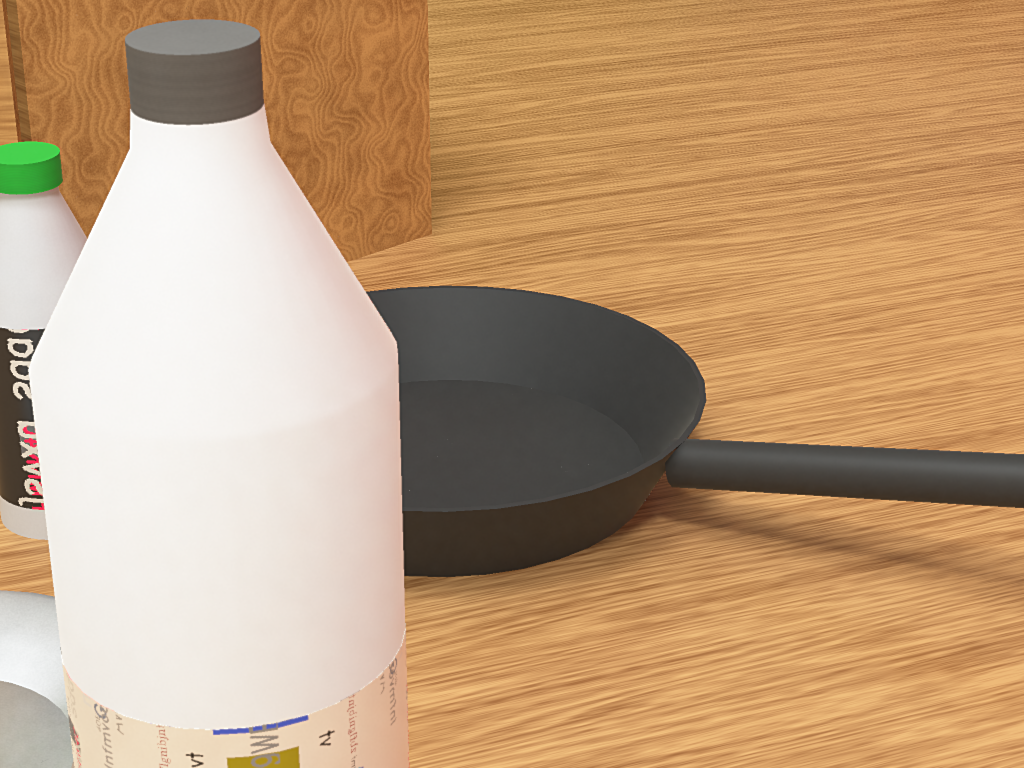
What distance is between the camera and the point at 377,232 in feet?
3.814

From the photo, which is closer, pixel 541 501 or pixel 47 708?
pixel 47 708

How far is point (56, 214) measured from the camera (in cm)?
80.9

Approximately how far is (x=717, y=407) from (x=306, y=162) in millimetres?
291

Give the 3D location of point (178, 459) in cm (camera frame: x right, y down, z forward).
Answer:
(-7.4, 1.7, 43.1)

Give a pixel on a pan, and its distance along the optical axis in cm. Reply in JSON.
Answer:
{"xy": [587, 422], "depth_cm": 95.0}

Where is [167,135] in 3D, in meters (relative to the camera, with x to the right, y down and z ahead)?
(-0.076, -0.055, 0.430)

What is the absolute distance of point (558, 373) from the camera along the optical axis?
38.59 inches

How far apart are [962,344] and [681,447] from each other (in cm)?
27.1

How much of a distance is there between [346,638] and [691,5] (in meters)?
1.311

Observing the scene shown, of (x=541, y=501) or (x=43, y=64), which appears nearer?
(x=541, y=501)

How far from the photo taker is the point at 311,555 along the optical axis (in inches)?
17.75

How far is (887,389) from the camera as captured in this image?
994 millimetres

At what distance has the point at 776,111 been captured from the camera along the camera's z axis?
142.3 cm

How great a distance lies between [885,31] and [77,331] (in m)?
1.284

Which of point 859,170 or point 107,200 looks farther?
point 859,170

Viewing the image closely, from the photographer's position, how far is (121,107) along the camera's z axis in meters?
1.008

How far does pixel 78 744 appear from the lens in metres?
0.489
